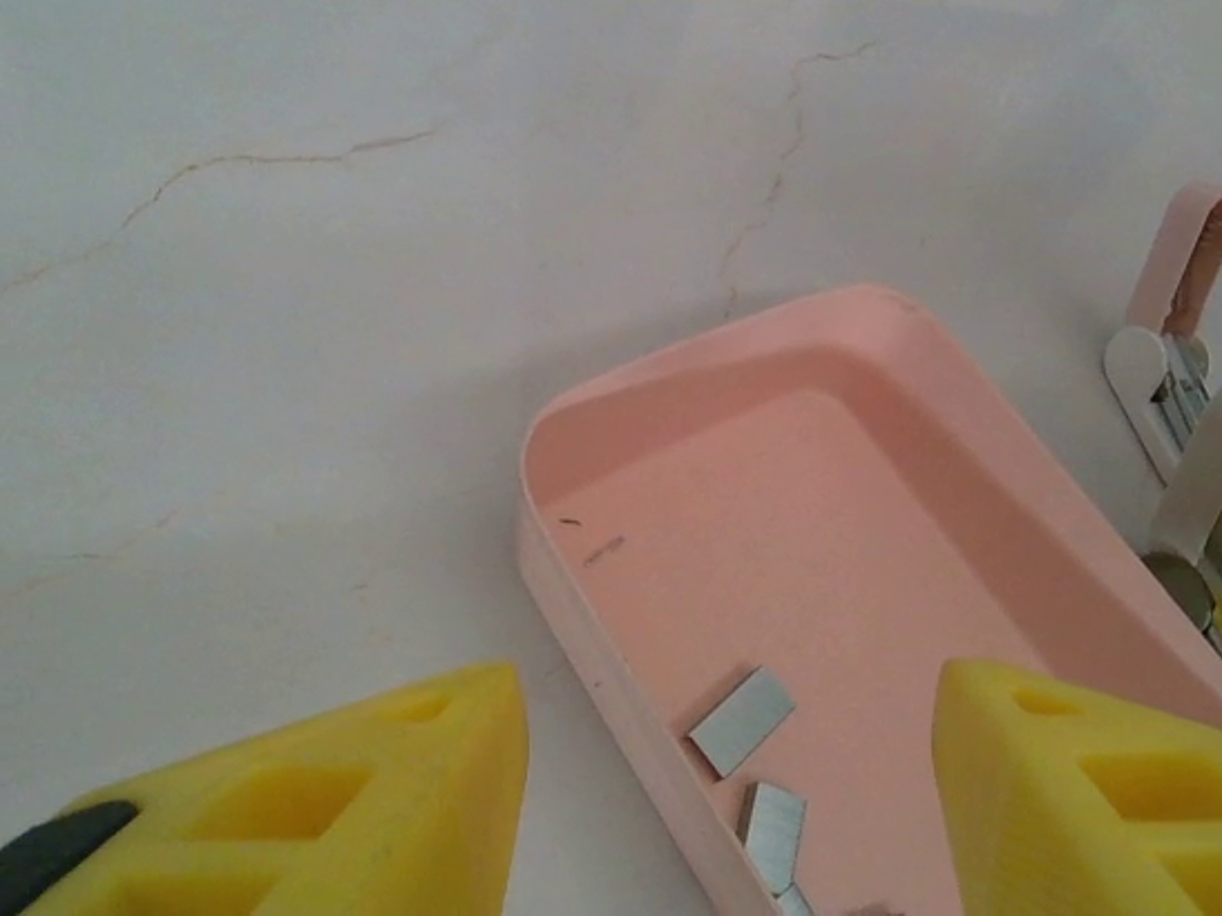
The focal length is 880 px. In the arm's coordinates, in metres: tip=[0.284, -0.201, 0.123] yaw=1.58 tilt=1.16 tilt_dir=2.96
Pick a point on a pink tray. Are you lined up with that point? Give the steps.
Pink tray: at (715, 338)
Where the gripper would land if lowered straight down: (523, 873)
Gap right in the picture ~ 0.024 m
Gap up in the picture ~ 0.113 m
Picture right, in the arm's axes = (cos(yaw), sin(yaw)) = (cos(1.58), sin(1.58)) = (-0.009, 1.000)
Picture up, in the arm's axes = (-sin(yaw), cos(yaw)) = (-1.000, -0.009)
Move = gap right * picture right + gap up * picture up = 0.024 * (-0.009, 1.000) + 0.113 * (-1.000, -0.009) = (-0.113, 0.023) m
New position = tip + move = (0.284, -0.201) + (-0.113, 0.023) = (0.171, -0.178) m
Distance to move = sqrt((-0.113)**2 + 0.023**2) = 0.115 m
Lined up (within 0.02 m)? 0.115 >= 0.02, so no
